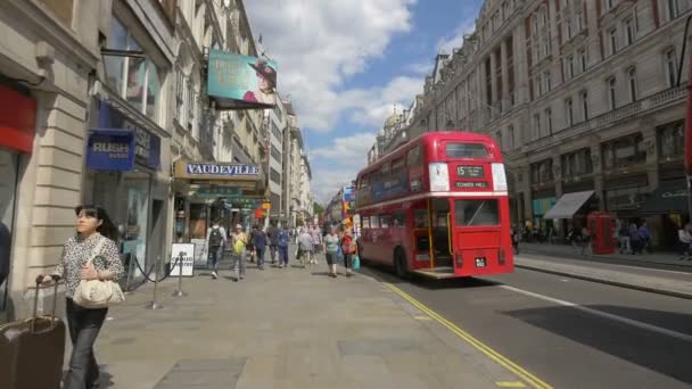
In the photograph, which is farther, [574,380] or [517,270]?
[517,270]

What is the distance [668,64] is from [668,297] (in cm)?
2102

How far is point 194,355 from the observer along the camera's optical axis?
569 centimetres

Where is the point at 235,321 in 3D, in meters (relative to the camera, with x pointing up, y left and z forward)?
(-2.22, 1.94, 7.71)

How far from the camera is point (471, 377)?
4.80 meters

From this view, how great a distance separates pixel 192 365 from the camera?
5.27m

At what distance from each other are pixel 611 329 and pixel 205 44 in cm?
1975

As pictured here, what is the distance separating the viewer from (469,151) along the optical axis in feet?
39.7

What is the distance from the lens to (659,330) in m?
6.98

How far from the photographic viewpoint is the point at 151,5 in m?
12.9

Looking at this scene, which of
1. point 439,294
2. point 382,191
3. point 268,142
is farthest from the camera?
point 268,142

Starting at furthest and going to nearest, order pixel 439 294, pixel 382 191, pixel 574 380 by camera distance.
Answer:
pixel 382 191, pixel 439 294, pixel 574 380

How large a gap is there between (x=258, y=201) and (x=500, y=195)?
596 inches

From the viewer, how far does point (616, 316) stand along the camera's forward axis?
8.05 metres

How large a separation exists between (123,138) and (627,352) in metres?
9.69

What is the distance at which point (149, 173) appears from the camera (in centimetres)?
1305

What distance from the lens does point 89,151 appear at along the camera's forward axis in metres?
8.98

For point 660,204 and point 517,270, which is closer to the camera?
point 517,270

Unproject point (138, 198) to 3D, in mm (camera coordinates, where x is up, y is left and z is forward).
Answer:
(-116, 6064, 12844)

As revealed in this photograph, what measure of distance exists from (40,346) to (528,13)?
4433cm

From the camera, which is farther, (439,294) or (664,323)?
(439,294)

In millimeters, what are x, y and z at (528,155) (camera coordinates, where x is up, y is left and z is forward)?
(3506, -16311, 39281)

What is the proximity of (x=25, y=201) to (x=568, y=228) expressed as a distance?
3471cm
